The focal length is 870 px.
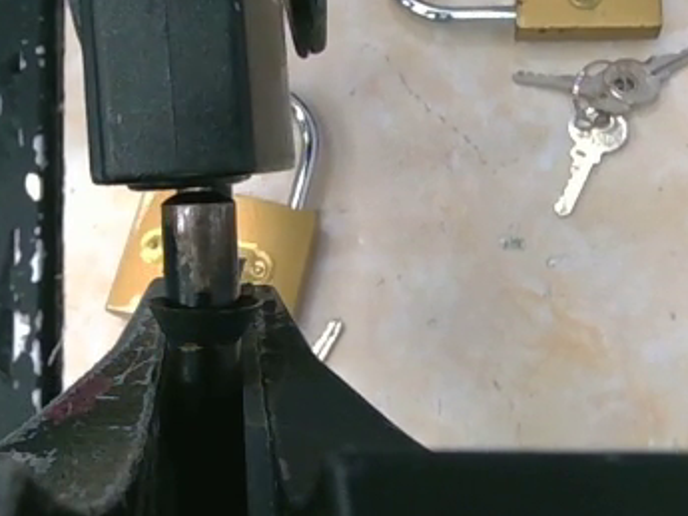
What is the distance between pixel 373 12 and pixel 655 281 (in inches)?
5.70

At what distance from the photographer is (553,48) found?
0.33 metres

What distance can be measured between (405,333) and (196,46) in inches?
8.42

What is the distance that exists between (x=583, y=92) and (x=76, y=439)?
26.9 centimetres

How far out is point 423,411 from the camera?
0.29 metres

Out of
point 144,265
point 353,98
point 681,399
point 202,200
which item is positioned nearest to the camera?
point 202,200

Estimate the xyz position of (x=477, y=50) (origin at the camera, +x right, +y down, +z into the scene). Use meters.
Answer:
(0.050, -0.079, 0.330)

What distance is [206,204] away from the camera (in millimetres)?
115

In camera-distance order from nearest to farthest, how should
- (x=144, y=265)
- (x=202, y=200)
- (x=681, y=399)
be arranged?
(x=202, y=200) → (x=681, y=399) → (x=144, y=265)

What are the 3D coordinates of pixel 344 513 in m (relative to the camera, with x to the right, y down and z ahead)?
(0.000, 0.010, 0.036)

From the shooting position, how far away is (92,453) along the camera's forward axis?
7.7 centimetres

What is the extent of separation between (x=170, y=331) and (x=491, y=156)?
0.22 m

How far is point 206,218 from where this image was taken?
0.12 meters

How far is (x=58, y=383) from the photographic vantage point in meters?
0.31

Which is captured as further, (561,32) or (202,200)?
(561,32)

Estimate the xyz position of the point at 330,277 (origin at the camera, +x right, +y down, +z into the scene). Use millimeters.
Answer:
(-6, 7, 310)

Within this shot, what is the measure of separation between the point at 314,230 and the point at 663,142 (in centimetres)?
12.6

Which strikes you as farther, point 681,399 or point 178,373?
point 681,399

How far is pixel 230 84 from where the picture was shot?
0.320ft

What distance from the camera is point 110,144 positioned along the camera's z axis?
9.7cm

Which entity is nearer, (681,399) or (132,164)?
(132,164)

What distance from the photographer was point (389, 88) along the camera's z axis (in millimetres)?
330

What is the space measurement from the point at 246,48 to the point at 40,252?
251mm
